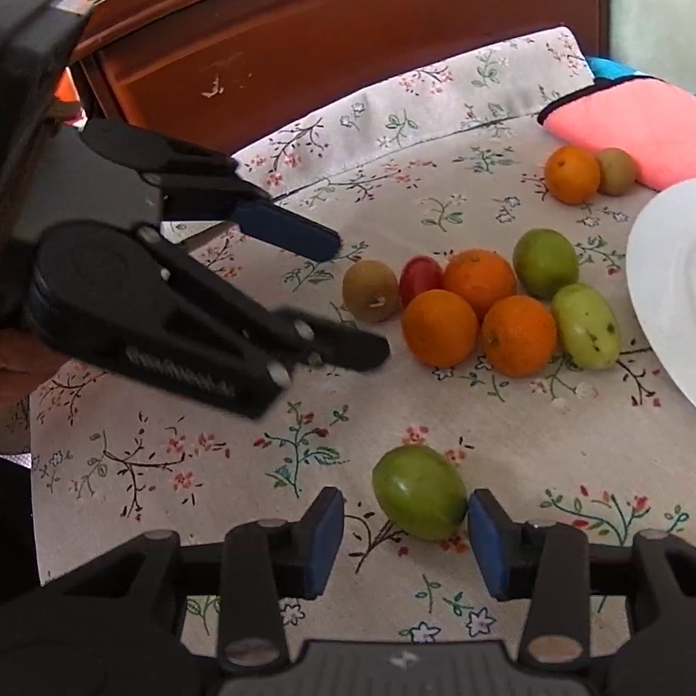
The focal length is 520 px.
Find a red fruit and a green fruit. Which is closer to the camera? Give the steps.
Red fruit: pixel (420, 277), depth ~ 22.9 cm
Green fruit: pixel (420, 492), depth ~ 14.2 cm
Comparison: 14.2 < 22.9
Closer: green fruit
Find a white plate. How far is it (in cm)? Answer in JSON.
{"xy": [686, 301], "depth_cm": 20.2}
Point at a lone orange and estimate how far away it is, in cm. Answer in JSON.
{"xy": [572, 173], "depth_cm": 25.5}
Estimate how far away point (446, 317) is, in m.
0.201
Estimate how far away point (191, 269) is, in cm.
15.9
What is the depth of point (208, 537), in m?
0.187
